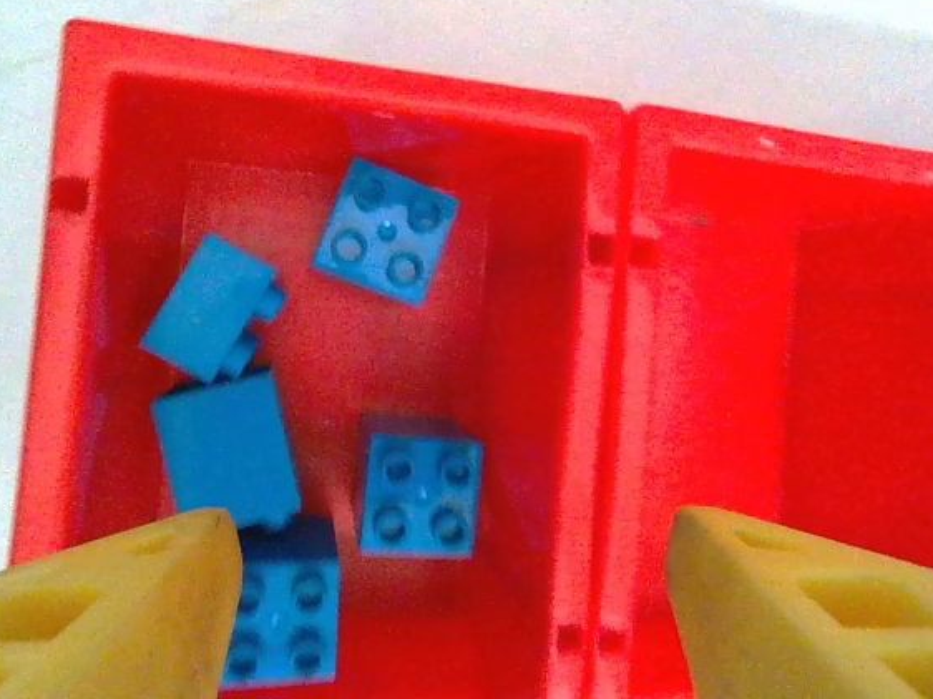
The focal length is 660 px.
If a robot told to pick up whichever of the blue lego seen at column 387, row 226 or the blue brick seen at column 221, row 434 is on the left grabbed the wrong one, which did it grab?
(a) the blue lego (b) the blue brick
(a) the blue lego
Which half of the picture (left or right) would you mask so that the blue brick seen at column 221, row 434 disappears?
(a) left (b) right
(a) left
